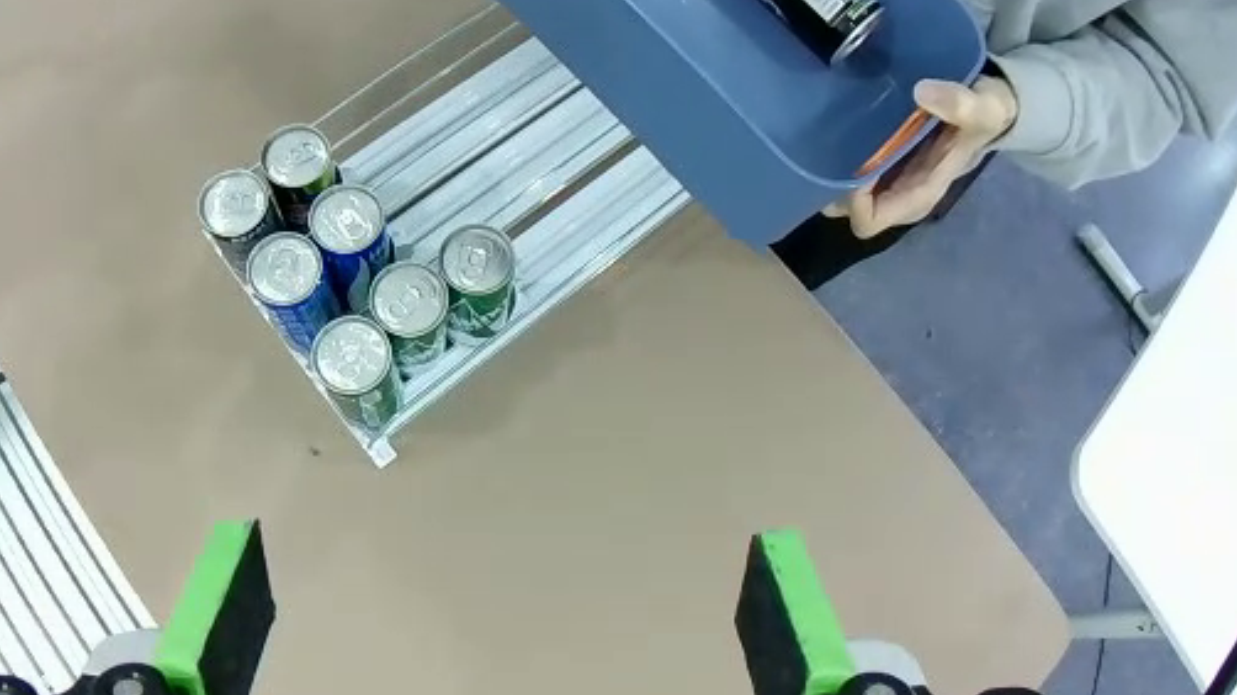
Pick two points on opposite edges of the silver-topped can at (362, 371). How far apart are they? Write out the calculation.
Physical size ≈ 4.7 cm
Opposite edges: (326, 390), (392, 357)
Size in the image = √((392 - 326)² + (390 - 357)²) = 74 px
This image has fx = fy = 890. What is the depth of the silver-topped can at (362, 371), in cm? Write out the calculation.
Depth = focal length × physical size / size in the image = 890 × 4.7 / 74 = 56.5 cm
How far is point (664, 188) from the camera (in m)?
0.754
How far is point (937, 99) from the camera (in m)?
0.422
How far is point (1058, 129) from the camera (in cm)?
47.7
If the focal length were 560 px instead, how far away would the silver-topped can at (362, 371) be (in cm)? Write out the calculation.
Depth = focal length × physical size / size in the image = 560 × 4.7 / 74 = 35.6 cm
